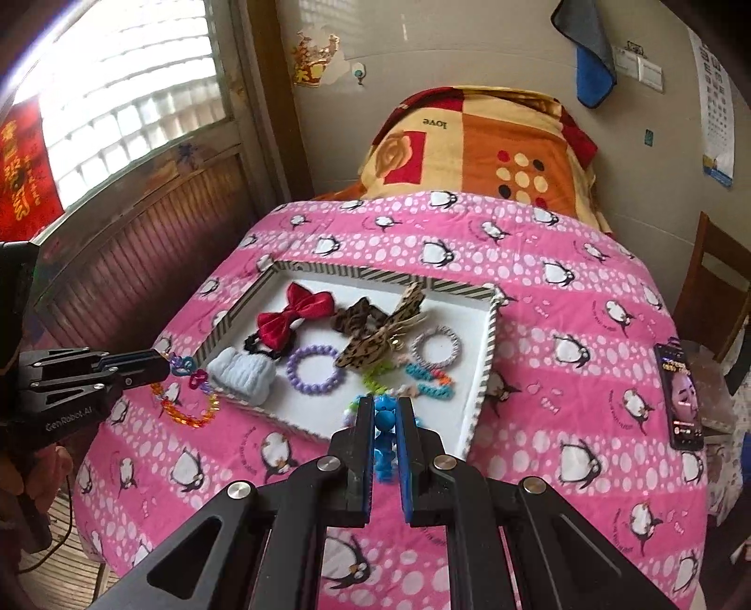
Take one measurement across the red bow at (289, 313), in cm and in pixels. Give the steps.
True span ≈ 10.0 cm
Edge pixels: (258, 335), (322, 291)
Apparent span = √((322 - 258)² + (335 - 291)²) = 78 px
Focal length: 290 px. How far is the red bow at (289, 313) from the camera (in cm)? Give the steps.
Depth = focal length × true span / apparent span = 290 × 10.0 / 78 = 37.2 cm
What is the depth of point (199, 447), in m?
0.264
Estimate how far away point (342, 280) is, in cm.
40.9
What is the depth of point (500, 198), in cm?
47.6
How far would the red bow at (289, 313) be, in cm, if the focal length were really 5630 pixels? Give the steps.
Depth = focal length × true span / apparent span = 5630 × 10.0 / 78 = 721.8 cm
